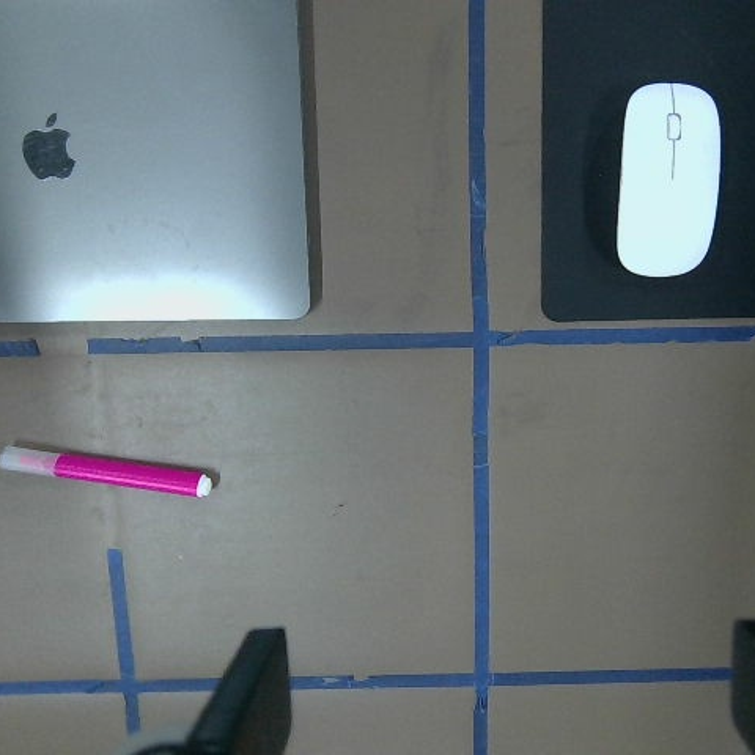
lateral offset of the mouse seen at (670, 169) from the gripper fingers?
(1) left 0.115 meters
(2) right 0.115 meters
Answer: 2
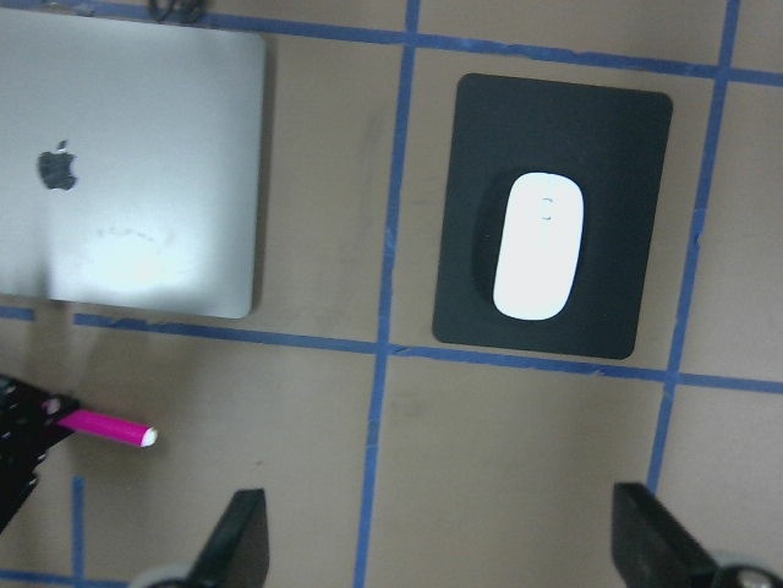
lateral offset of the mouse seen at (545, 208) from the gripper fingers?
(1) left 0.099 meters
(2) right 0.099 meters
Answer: 2
